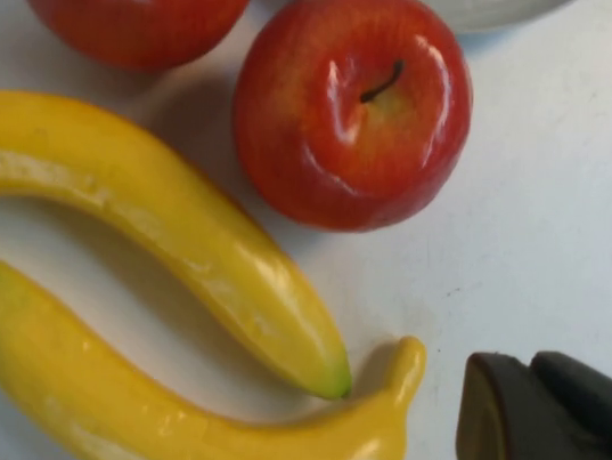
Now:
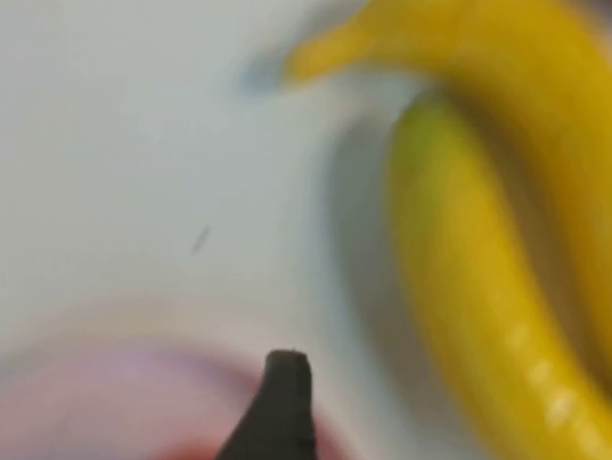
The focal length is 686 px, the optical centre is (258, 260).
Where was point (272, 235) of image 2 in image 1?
out of view
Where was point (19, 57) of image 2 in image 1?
out of view
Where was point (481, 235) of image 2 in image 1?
[49, 347]
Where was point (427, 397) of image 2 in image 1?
out of view
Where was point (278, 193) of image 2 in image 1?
out of view
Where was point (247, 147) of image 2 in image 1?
out of view
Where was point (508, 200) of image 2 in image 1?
[92, 281]
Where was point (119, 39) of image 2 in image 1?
out of view
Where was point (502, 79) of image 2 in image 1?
[19, 185]
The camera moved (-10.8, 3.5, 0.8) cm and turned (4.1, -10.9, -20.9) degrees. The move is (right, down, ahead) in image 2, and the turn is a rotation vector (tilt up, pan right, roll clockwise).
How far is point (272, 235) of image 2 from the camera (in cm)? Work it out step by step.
In image 1: out of view, so can't triangulate
Depth by eye ≈ 26.4 cm
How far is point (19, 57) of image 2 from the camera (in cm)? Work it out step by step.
In image 1: out of view, so can't triangulate
Depth by eye ≈ 27.3 cm
